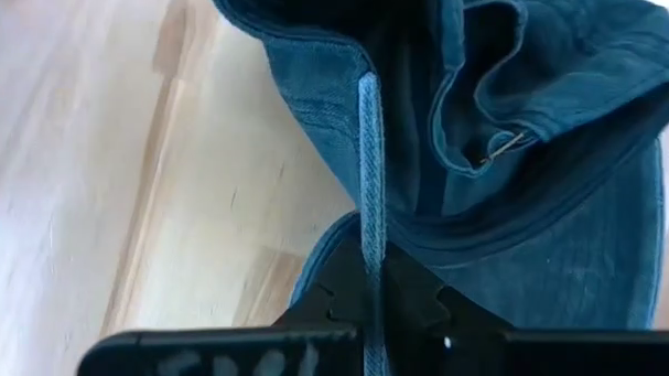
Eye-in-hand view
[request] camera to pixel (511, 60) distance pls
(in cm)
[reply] 15.6 centimeters
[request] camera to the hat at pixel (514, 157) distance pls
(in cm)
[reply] 15.8 centimeters
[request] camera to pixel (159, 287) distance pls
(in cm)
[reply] 16.7 centimeters
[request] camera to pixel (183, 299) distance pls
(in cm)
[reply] 16.9 centimeters
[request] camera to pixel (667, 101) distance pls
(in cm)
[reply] 13.8 centimeters
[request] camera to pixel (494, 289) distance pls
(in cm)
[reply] 16.5 centimeters
